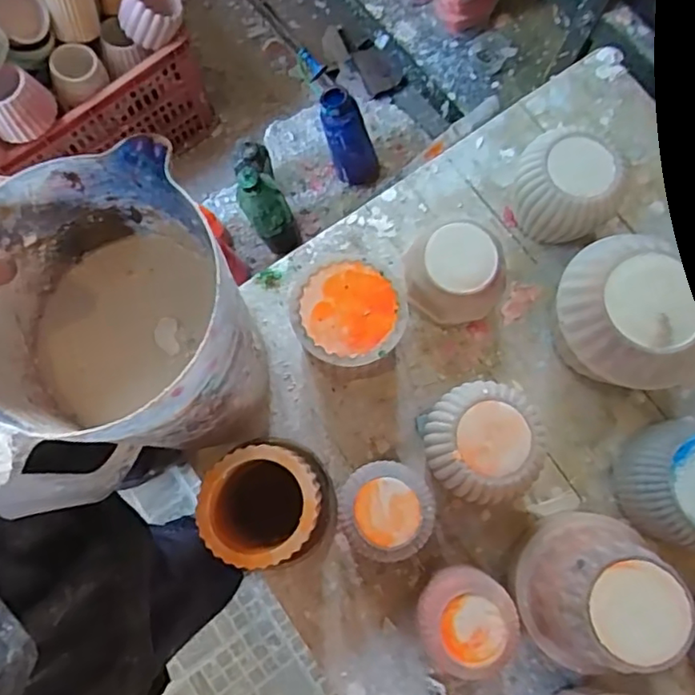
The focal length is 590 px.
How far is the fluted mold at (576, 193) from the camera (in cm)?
54.4
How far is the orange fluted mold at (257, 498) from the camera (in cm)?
47.4
